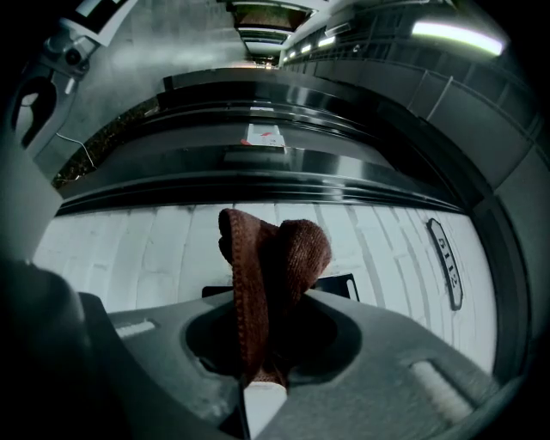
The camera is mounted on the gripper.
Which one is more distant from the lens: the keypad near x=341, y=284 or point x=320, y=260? the keypad near x=341, y=284
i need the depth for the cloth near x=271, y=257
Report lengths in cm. 8.4 cm
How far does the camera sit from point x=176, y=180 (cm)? 15.5 cm
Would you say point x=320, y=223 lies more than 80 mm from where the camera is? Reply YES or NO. YES
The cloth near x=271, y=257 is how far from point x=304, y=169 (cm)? 14.9 cm
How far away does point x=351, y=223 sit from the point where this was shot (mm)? 195 mm
